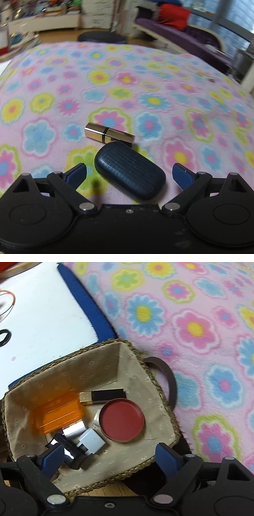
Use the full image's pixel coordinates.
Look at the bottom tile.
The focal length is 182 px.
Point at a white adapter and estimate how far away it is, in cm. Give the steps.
Position in the image: (90, 441)
Edges: (81, 434), (98, 450)
Apparent size = √((98 − 81)² + (450 − 434)²) = 23 px
Physical size ≈ 3.7 cm
Distance = focal length × physical size / apparent size = 182 × 3.7 / 23 = 29.3 cm
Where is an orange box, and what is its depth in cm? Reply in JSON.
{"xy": [58, 415], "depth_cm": 31.7}
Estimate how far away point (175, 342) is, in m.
0.22
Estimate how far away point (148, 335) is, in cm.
24.6
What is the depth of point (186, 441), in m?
0.24
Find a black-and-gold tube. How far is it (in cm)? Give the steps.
Position in the image: (101, 396)
Edges: (79, 398), (126, 394)
Apparent size = √((126 − 79)² + (398 − 394)²) = 47 px
Physical size ≈ 8.4 cm
Distance = focal length × physical size / apparent size = 182 × 8.4 / 47 = 32.5 cm
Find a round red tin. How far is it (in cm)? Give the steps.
Position in the image: (122, 419)
Edges: (101, 430), (141, 410)
Apparent size = √((141 − 101)² + (430 − 410)²) = 45 px
Physical size ≈ 7.5 cm
Distance = focal length × physical size / apparent size = 182 × 7.5 / 45 = 30.3 cm
